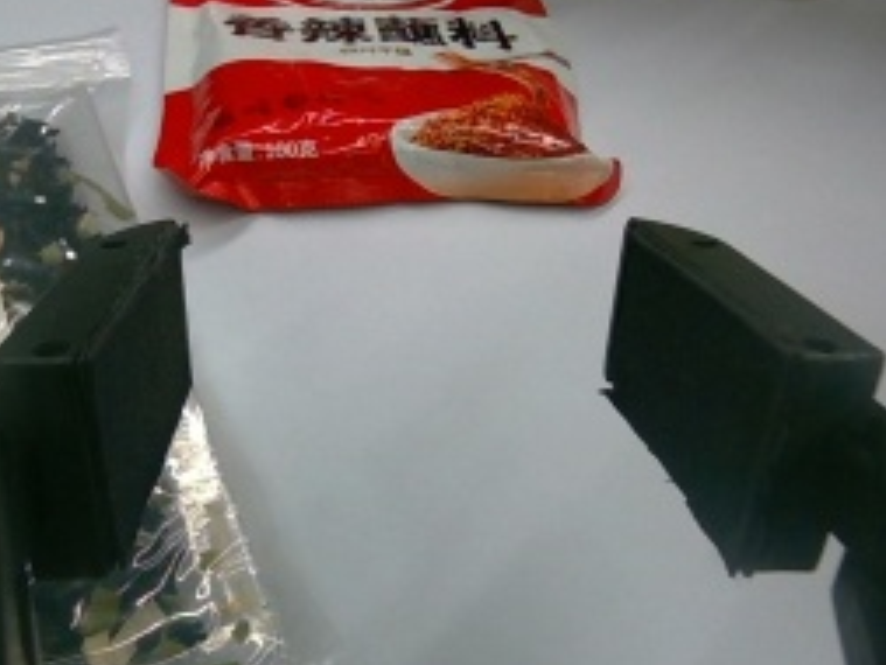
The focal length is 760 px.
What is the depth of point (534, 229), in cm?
24.2
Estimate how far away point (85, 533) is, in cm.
7.9
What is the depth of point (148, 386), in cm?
9.2
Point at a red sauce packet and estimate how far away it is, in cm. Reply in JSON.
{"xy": [365, 75], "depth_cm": 25.7}
